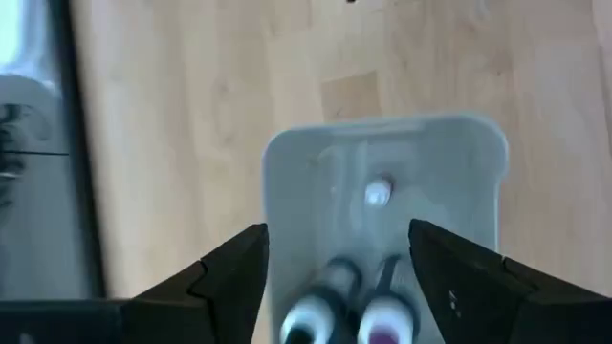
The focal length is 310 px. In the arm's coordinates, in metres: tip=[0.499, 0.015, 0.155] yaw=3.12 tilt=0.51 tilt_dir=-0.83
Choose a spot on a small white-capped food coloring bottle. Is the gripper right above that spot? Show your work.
Small white-capped food coloring bottle: pixel (379, 194)
Going straight down, the gripper lands at: (387, 202)
Gap right in the picture: about -0.006 m
Gap up in the picture: about 0.006 m
Picture right, in the arm's axes = (cos(yaw), sin(yaw)) = (cos(3.12), sin(3.12)) = (-1.000, 0.022)
Picture up, in the arm's axes = (-sin(yaw), cos(yaw)) = (-0.022, -1.000)
Move = gap right * picture right + gap up * picture up = -0.006 * (-1.000, 0.022) + 0.006 * (-0.022, -1.000) = (0.006, -0.006) m
Goal = tip + move = (0.499, 0.015) + (0.006, -0.006) = (0.505, 0.009) m
Length of the move = sqrt(0.006^2 + (-0.006)^2) = 0.008 m
Lined up (within 0.02 m)? 0.008 < 0.02, so yes
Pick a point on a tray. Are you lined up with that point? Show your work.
Tray: pixel (286, 191)
Going straight down, the gripper lands at: (387, 202)
Gap right in the picture: about -0.067 m
Gap up in the picture: about 0.010 m
Picture right, in the arm's axes = (cos(yaw), sin(yaw)) = (cos(3.12), sin(3.12)) = (-1.000, 0.022)
Picture up, in the arm's axes = (-sin(yaw), cos(yaw)) = (-0.022, -1.000)
Move = gap right * picture right + gap up * picture up = -0.067 * (-1.000, 0.022) + 0.010 * (-0.022, -1.000) = (0.067, -0.011) m
Goal = tip + move = (0.499, 0.015) + (0.067, -0.011) = (0.566, 0.004) m
Length of the move = sqrt(0.067^2 + (-0.011)^2) = 0.068 m
Lined up (within 0.02 m)? 0.068 >= 0.02, so no
